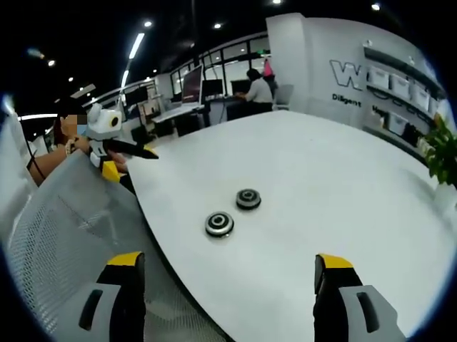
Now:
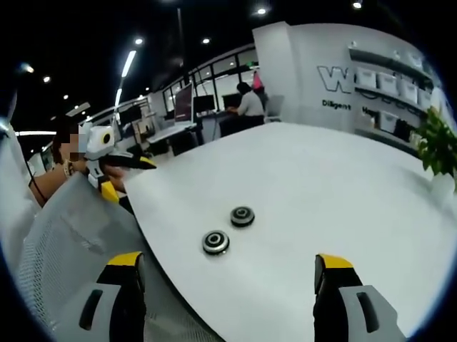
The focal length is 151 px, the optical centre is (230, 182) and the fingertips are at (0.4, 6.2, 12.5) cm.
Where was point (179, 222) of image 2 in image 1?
[182, 202]
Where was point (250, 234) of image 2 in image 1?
[255, 219]
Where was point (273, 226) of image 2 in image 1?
[279, 212]
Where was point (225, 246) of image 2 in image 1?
[229, 228]
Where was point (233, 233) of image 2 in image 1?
[238, 215]
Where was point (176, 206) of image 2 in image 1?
[179, 186]
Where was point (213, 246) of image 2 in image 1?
[217, 228]
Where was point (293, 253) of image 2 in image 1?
[298, 242]
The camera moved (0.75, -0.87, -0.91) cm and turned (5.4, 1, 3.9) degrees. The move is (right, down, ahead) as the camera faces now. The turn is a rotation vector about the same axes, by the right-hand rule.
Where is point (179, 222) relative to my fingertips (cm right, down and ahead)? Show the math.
In image 1: (182, 202)
Lens distortion: small
Corrected for the turn = (182, 202) rotated by (-5.4, -1, -3.9) degrees = (180, 220)
Shift in y = 220 - 222 = -2 px, too small to triangulate
Depth ≈ 29.2 cm
Right of the camera ≈ -10.4 cm
Down from the camera ≈ 8.4 cm
From the fingertips = (right, down, depth) - fingertips = (-10.4, 8.4, 29.2) - (0.4, 6.2, 12.5) = (-10.8, 2.2, 16.7) cm
Between the fingers? no
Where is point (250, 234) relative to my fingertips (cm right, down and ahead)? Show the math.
In image 1: (255, 219)
Lens distortion: small
Corrected for the turn = (255, 219) rotated by (-5.4, -1, -3.9) degrees = (256, 233)
Shift in x = 256 - 250 = 6 px, too small to triangulate
Depth ≈ 24.4 cm
Right of the camera ≈ 3.5 cm
Down from the camera ≈ 9.0 cm
From the fingertips = (right, down, depth) - fingertips = (3.5, 9.0, 24.4) - (0.4, 6.2, 12.5) = (3.1, 2.8, 11.9) cm
Between the fingers? no
